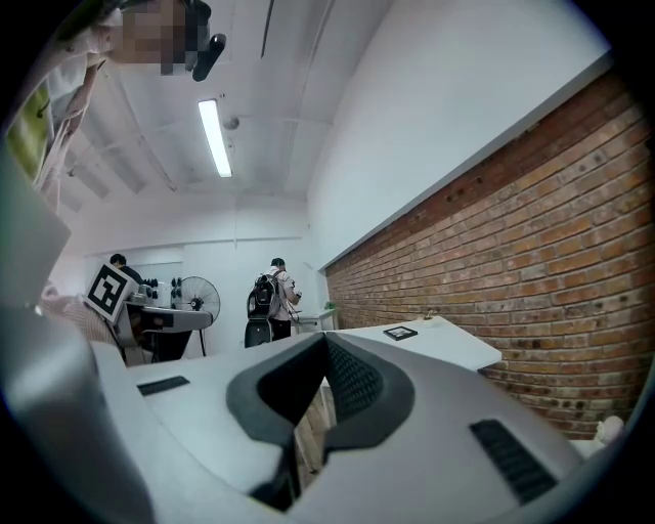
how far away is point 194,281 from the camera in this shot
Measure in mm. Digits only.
1854

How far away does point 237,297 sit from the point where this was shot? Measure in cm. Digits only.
234.5

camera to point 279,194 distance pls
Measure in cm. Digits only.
308.1

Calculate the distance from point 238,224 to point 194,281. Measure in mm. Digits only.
1314

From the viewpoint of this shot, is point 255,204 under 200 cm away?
No

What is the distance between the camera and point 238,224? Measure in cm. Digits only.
265.3

